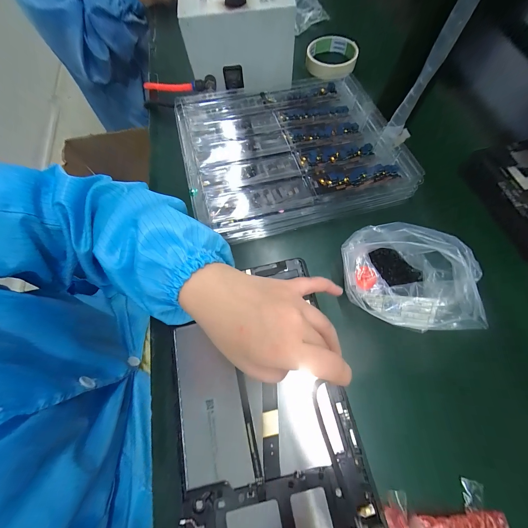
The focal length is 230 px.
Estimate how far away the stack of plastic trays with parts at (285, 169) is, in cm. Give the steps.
Edges: (186, 174), (408, 133)
True size ≈ 31.0 cm
Size in pixels = √((408 − 186)² + (174 − 133)²) = 226 px
Distance = focal length × true size ÷ size in pixels = 230 × 31.0 ÷ 226 = 31.5 cm
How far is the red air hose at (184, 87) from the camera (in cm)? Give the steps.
Edges: (145, 89), (215, 82)
True size ≈ 11.8 cm
Size in pixels = √((215 − 145)² + (89 − 82)²) = 70 px
Distance = focal length × true size ÷ size in pixels = 230 × 11.8 ÷ 70 = 38.8 cm
